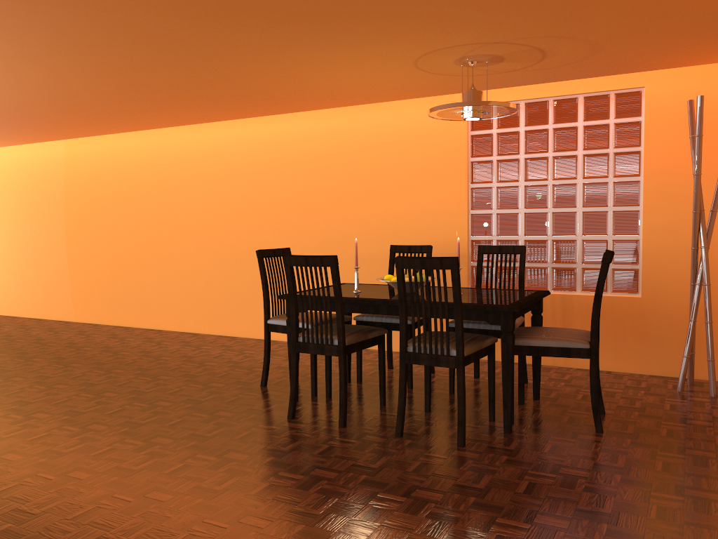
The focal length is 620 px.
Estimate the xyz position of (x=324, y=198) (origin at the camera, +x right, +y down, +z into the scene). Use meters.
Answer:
(-0.26, -0.54, 4.74)

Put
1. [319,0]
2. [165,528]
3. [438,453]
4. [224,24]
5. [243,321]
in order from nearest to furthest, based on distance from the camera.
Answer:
[165,528]
[319,0]
[224,24]
[438,453]
[243,321]

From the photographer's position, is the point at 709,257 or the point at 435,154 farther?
the point at 435,154

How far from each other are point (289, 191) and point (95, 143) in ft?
7.47

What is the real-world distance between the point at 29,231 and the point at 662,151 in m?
5.92

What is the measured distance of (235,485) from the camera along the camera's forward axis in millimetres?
2268

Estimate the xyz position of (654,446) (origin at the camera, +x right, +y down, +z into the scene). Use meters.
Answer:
(1.23, 0.73, 2.58)

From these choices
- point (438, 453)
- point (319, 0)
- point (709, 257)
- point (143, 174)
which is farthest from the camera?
point (143, 174)

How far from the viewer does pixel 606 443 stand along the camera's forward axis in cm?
262

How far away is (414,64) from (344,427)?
1.78 meters

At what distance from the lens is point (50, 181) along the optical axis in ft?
20.5

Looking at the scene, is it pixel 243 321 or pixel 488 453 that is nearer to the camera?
pixel 488 453

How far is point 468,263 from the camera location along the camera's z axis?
168 inches

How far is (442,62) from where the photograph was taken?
302cm

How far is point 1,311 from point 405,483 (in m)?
6.11

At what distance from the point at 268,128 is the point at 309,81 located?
1.63 meters

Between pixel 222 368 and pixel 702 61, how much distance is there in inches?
129

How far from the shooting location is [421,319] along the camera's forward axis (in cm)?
369

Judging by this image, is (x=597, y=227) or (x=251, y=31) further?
(x=597, y=227)

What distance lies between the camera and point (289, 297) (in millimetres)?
2985

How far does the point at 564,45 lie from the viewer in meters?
2.76

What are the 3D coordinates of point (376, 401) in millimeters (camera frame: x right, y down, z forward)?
(91, 699, 3305)

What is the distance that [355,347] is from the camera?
9.80ft
